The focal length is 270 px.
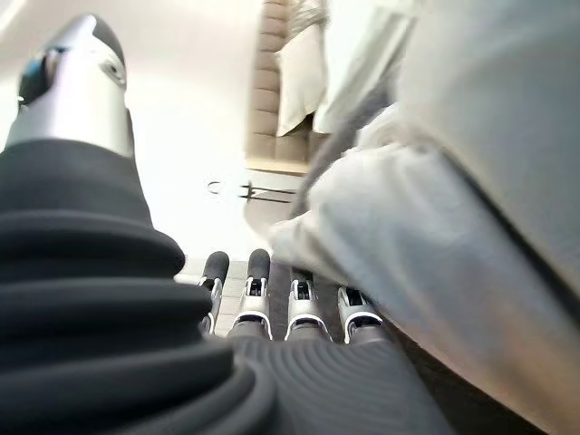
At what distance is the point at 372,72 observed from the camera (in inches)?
48.13

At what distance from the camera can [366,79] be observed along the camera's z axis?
4.162 feet

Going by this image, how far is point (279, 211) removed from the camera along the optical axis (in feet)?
5.610

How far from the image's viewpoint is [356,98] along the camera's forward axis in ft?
4.633
